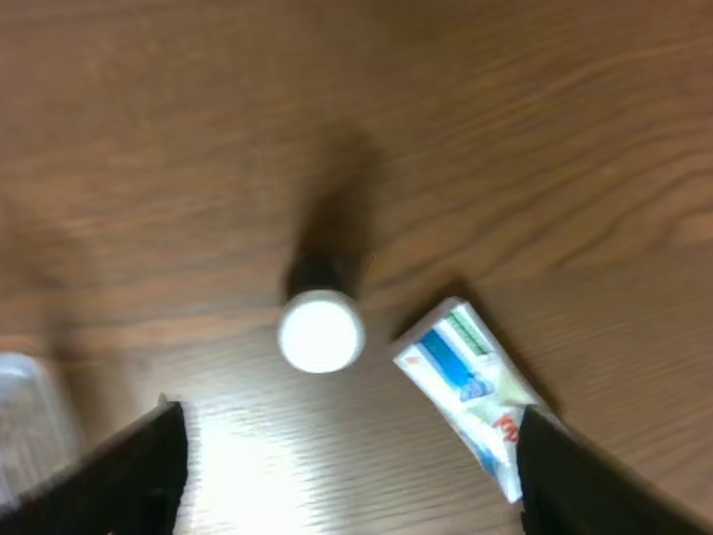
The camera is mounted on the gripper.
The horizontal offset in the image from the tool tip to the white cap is 1.2 centimeters to the left.
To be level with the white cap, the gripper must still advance 8.4 centimeters.
